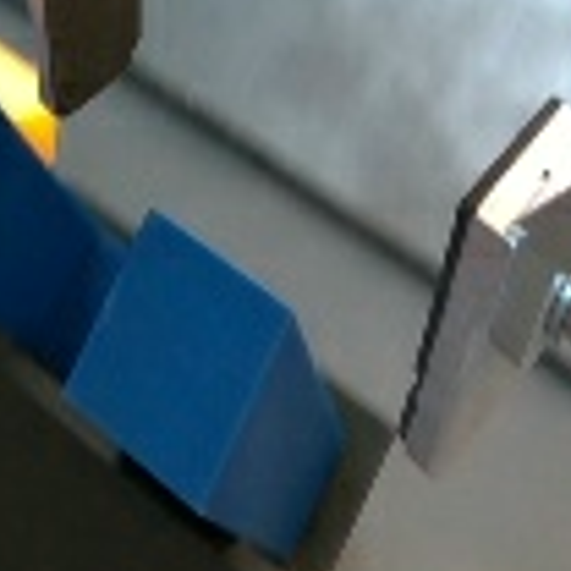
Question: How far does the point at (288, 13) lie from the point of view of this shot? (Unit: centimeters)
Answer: 43 cm

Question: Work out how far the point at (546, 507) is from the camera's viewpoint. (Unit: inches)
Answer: 12 in

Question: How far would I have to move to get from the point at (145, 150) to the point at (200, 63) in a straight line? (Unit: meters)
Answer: 0.05 m

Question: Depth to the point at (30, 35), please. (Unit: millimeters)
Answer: 437 mm

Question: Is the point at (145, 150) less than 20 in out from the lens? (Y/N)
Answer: Y

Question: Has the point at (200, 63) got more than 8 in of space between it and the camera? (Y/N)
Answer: Y

